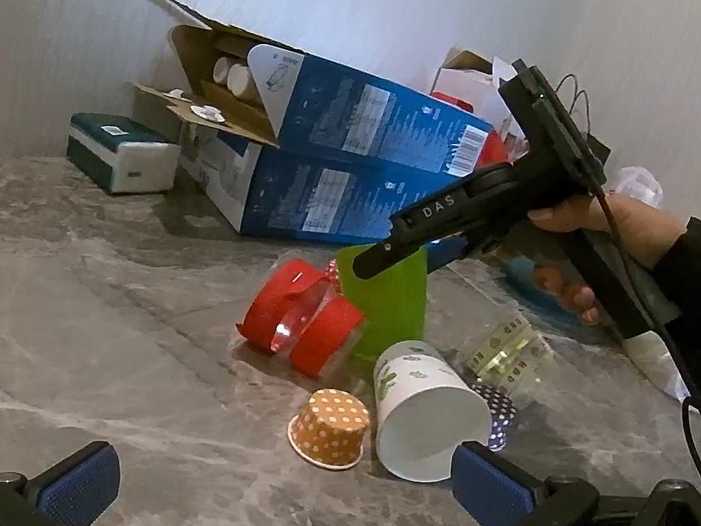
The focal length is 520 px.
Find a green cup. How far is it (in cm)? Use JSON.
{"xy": [393, 298], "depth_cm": 35.3}
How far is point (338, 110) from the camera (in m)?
0.491
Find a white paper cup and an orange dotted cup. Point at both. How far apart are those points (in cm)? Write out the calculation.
White paper cup: at (427, 410), depth: about 28.3 cm
Orange dotted cup: at (327, 431), depth: about 28.8 cm
Difference across the image: about 5.8 cm
Depth difference = 28.8 - 28.3 = 0.5 cm
Distance = sqrt(difference across the image^2 + depth difference^2) = sqrt(5.8^2 + 0.5^2) = 5.8 cm
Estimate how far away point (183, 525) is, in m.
0.233
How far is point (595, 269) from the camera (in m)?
0.291
